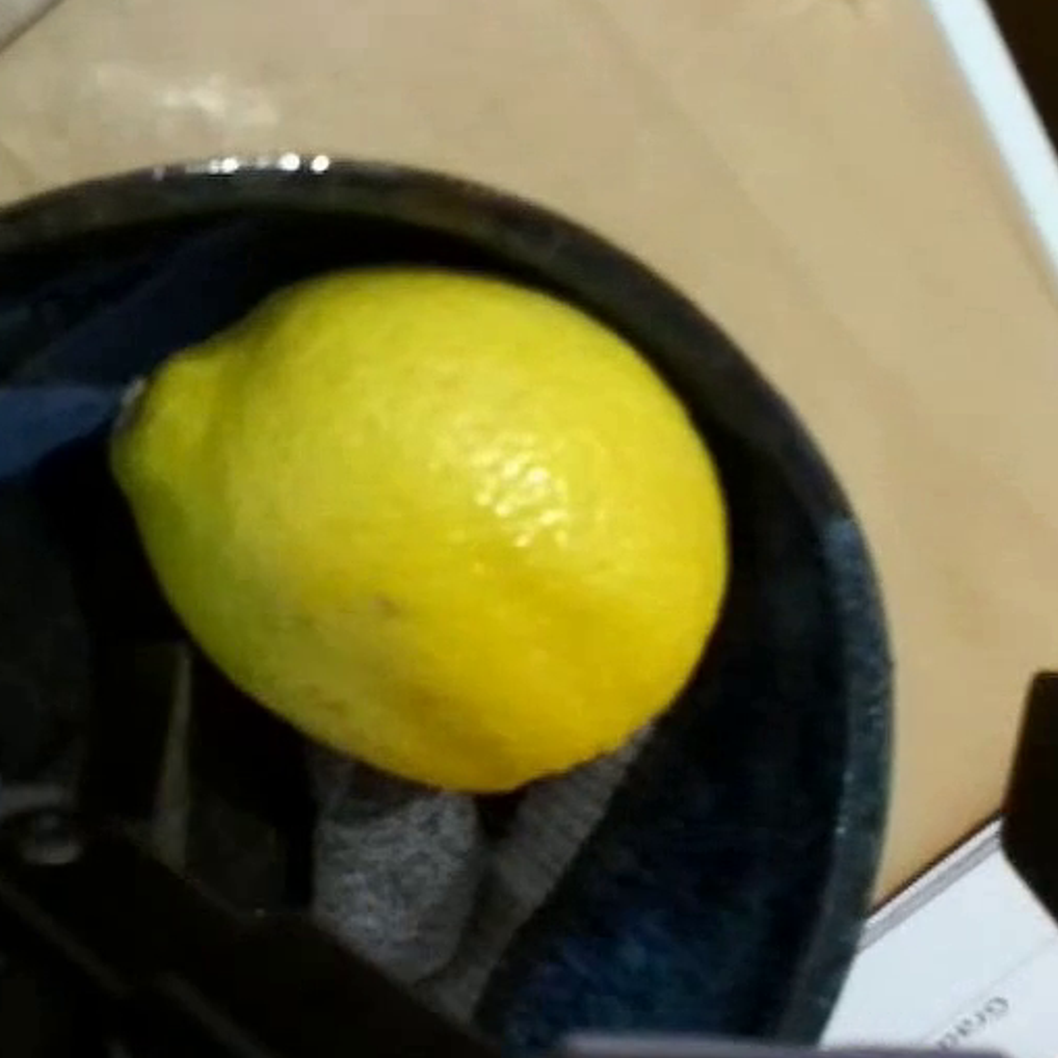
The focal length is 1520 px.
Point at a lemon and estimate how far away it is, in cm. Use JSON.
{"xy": [412, 464], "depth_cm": 16.8}
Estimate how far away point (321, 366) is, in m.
0.173
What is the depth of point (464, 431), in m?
0.169
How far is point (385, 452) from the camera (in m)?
0.169
